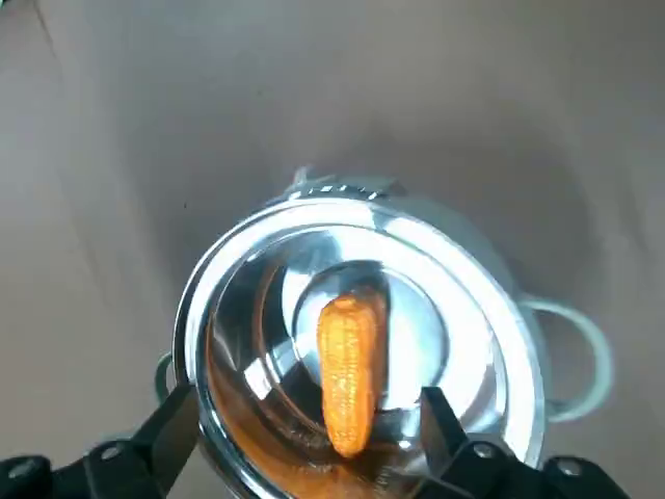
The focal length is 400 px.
Prompt: From the jaws, how far left or right is the corn, in cm? Return JSON. Positive means right.
Response: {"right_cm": 2}

Prompt: Suppose you drive the end effector forward by 20 centimeters. Would you still come up short of the corn? Return JSON.
Response: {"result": false}

